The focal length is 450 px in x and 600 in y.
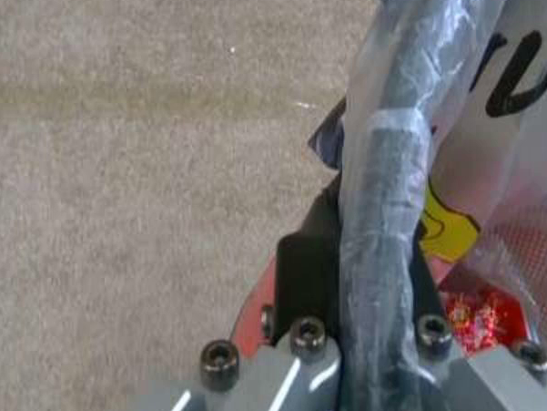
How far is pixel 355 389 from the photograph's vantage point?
90 mm

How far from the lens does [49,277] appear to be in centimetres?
43.0

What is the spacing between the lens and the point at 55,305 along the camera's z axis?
1.382 ft

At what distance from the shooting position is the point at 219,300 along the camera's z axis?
0.452 meters

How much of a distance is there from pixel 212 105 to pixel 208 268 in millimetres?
164

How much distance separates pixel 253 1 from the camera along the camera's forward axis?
645mm

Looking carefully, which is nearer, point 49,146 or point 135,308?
point 135,308

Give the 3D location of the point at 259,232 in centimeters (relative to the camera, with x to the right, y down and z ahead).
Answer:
(-1.4, 2.3, 49.1)

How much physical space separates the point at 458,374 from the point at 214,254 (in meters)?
0.400

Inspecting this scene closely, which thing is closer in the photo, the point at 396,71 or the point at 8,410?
the point at 396,71

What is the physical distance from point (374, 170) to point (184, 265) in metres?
0.382

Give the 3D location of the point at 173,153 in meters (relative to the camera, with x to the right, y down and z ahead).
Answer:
(-0.112, -0.044, 0.510)

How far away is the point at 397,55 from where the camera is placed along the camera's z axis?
105mm

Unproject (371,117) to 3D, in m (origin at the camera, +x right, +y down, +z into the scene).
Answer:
(0.023, -0.015, 0.103)

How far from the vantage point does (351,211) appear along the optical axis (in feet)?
0.331

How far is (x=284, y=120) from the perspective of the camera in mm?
561

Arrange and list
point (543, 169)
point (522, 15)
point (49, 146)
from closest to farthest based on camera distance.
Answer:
point (522, 15) < point (543, 169) < point (49, 146)

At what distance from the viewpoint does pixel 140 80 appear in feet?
1.787

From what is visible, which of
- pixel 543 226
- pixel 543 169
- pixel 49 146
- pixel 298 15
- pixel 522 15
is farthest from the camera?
pixel 298 15

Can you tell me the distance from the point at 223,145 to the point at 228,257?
0.109m

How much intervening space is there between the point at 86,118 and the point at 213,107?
141 mm

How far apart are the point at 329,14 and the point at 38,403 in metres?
0.523

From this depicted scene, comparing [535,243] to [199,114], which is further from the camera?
[199,114]
